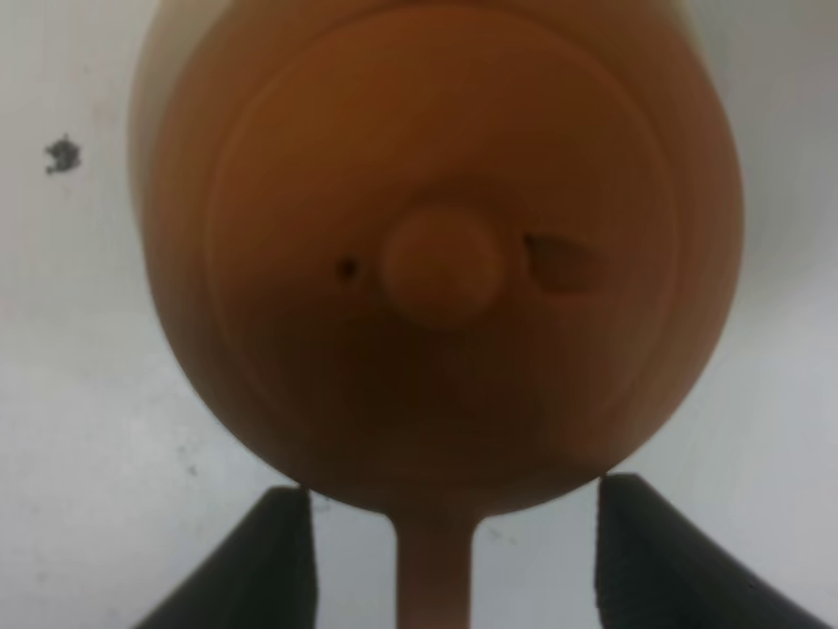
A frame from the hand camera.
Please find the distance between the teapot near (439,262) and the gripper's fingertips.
0.046 metres
